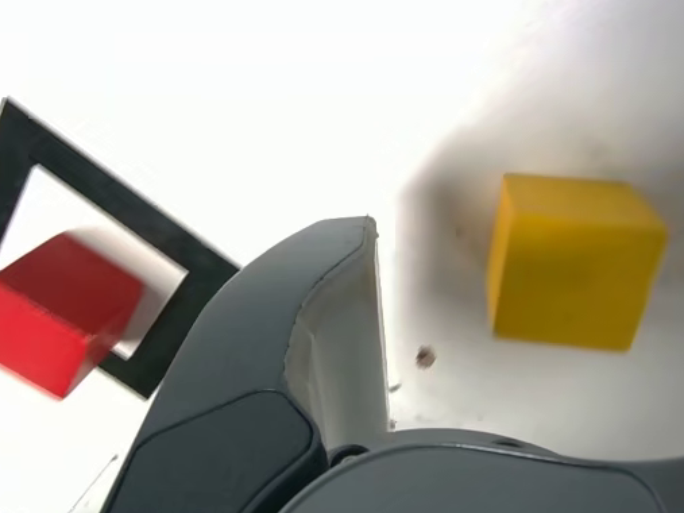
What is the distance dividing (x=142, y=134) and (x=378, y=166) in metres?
0.086

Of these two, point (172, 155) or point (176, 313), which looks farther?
point (176, 313)

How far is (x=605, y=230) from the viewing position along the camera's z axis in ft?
0.429

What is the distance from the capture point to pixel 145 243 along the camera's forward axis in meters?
0.215

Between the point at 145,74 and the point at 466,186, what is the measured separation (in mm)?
115

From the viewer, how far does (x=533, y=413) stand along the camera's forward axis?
0.697 feet

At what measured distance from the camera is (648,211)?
0.462ft

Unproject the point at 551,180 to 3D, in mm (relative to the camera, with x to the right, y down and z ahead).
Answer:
(67, -24, 164)

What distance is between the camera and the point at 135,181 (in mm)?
203

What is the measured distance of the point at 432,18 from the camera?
15.6 centimetres

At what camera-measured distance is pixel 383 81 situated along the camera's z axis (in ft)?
0.548

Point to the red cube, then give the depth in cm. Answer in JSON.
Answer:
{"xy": [53, 313], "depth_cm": 18.9}

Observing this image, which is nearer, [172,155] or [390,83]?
[390,83]

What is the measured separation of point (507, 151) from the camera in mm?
168

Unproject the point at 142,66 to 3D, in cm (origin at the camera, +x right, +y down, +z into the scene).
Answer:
(-6.7, -6.4, 18.2)

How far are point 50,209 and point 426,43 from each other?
0.161m

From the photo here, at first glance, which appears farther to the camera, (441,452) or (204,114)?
(204,114)
